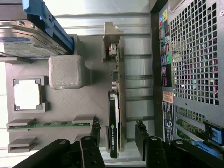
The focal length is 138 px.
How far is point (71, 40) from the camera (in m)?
0.209
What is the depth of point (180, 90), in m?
0.188
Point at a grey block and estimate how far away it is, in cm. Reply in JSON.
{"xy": [66, 72], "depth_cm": 11.4}
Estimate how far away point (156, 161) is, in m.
0.076
